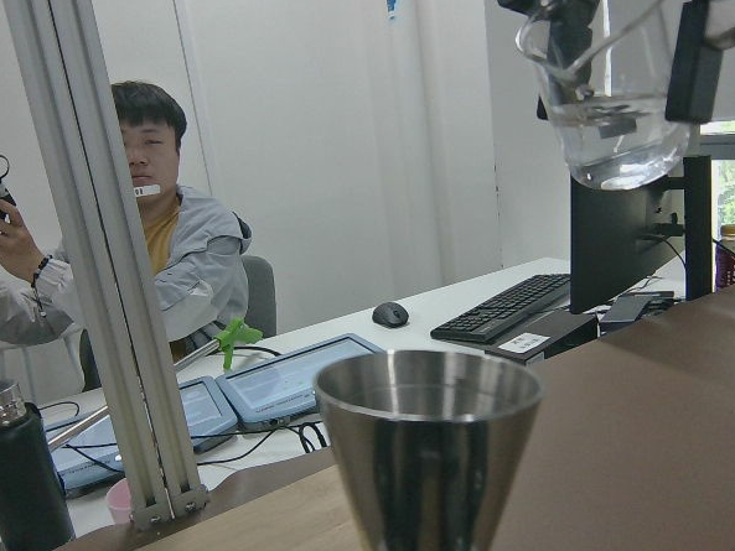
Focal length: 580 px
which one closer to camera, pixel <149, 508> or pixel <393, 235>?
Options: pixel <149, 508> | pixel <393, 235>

pixel <149, 508>

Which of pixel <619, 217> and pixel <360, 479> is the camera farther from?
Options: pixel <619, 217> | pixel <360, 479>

pixel <619, 217>

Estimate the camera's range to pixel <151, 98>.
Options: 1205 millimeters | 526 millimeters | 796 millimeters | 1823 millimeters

1205 millimeters

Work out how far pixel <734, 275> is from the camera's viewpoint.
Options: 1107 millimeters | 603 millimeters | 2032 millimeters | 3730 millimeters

1107 millimeters

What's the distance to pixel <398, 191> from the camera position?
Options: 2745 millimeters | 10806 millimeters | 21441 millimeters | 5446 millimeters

2745 millimeters

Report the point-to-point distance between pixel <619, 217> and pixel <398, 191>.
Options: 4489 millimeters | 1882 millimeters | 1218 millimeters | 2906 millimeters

1882 millimeters

